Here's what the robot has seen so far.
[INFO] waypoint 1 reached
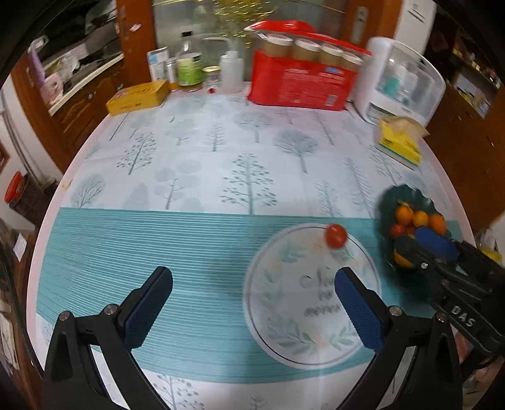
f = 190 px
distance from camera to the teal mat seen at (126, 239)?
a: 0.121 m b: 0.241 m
b
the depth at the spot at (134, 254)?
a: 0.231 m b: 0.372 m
a
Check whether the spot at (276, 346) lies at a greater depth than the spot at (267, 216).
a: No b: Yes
a
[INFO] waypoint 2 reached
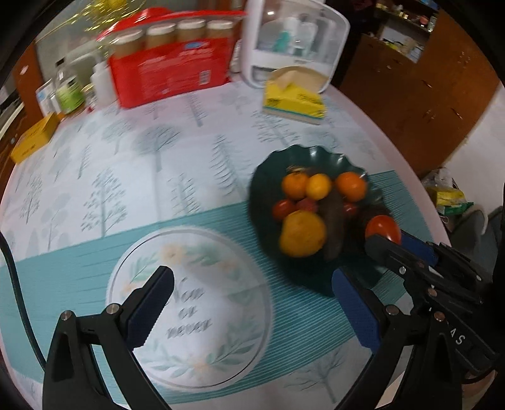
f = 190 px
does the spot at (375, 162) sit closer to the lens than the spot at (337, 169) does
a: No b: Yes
a
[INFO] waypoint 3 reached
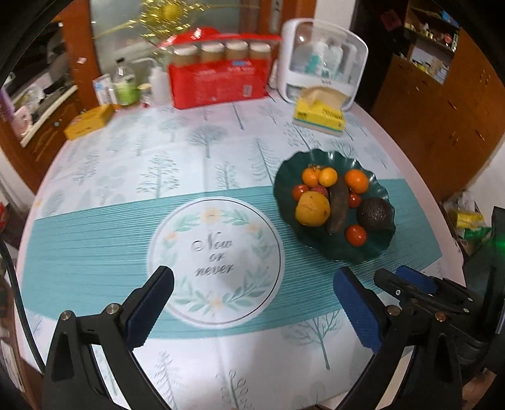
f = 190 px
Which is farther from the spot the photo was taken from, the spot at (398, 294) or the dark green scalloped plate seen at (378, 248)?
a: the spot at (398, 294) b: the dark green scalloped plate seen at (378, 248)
b
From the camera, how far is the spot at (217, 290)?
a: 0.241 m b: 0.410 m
a
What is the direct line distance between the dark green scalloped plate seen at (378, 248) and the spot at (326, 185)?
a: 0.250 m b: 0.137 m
b
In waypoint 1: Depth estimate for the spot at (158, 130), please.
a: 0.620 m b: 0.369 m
b
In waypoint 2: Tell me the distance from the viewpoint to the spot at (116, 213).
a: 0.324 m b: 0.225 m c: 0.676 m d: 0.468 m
b
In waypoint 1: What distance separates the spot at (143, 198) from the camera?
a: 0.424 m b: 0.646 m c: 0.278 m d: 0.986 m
c
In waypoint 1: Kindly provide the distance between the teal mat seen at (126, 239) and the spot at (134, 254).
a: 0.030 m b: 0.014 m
a
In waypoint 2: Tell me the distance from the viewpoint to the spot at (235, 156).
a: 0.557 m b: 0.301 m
b
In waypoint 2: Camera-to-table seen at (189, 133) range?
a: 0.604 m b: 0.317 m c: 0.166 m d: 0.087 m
b
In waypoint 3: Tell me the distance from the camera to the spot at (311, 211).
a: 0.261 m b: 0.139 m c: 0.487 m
a
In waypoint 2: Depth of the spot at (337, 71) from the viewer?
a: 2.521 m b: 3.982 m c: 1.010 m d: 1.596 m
d
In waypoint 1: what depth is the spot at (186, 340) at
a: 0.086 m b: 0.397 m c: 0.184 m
c
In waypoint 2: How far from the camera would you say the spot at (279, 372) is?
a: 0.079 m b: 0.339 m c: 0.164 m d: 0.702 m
c
